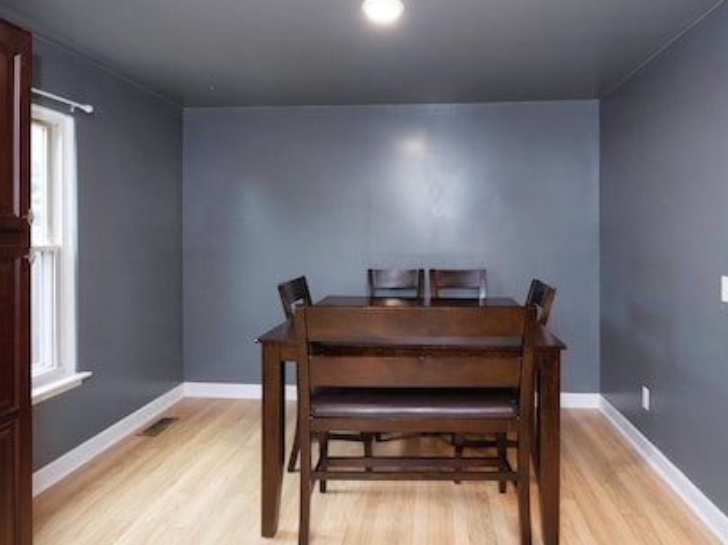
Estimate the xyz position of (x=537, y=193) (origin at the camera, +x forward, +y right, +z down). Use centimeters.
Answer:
(364, 135, -62)

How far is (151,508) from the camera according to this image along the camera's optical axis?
7.93 feet

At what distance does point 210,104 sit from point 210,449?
254 centimetres

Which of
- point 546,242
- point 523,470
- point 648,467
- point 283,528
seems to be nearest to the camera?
point 523,470

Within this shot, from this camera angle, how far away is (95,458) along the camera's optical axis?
9.77 feet

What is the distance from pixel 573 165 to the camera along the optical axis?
11.8 ft

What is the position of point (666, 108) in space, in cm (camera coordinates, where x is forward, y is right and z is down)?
(246, 163, -89)

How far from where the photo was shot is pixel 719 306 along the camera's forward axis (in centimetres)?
203

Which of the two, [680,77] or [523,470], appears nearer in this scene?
[523,470]

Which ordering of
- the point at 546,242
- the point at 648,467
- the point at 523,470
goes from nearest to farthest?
1. the point at 523,470
2. the point at 648,467
3. the point at 546,242

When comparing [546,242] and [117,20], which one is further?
[546,242]

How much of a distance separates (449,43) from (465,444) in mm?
2169

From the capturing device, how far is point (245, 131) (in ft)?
12.8

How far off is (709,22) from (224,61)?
2.52m

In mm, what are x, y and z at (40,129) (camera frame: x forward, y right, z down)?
(2667, -1749, -785)

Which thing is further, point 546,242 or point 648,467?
point 546,242

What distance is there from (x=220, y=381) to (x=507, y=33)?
129 inches

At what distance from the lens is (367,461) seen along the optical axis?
1.96 m

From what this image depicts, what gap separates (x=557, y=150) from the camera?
142 inches

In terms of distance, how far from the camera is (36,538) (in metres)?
2.20

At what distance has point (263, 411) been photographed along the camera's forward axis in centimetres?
207

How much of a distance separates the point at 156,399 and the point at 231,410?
0.54 m

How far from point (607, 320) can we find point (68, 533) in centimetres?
338
